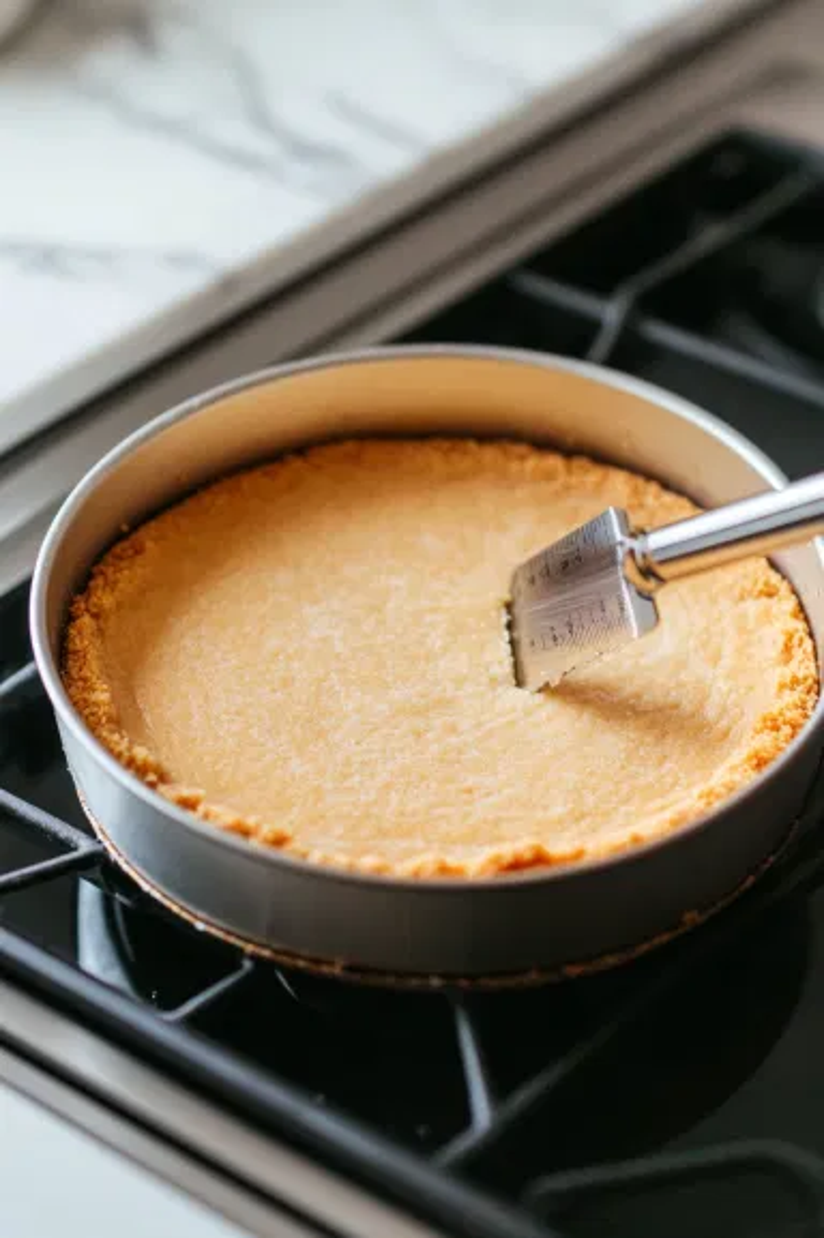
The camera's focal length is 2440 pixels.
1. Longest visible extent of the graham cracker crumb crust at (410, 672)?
~22.0cm
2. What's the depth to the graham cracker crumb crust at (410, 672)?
~71.6cm
